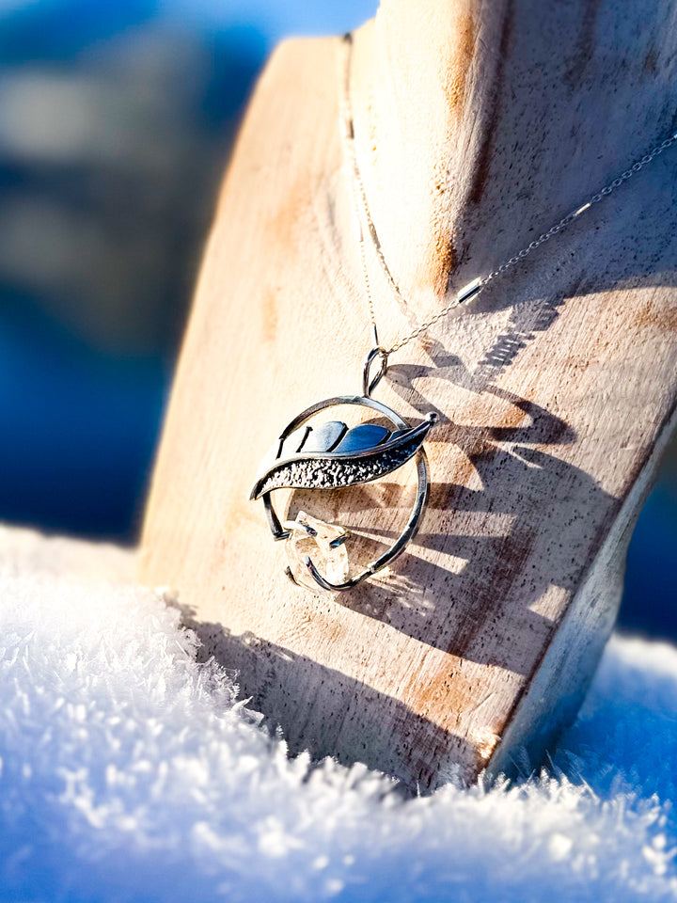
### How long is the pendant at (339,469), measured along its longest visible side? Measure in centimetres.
4.0 centimeters.

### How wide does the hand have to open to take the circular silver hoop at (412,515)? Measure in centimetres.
3.0 centimeters.

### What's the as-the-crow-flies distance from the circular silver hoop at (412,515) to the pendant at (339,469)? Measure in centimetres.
1.4 centimeters.

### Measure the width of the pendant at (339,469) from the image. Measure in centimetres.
2.7 centimeters.

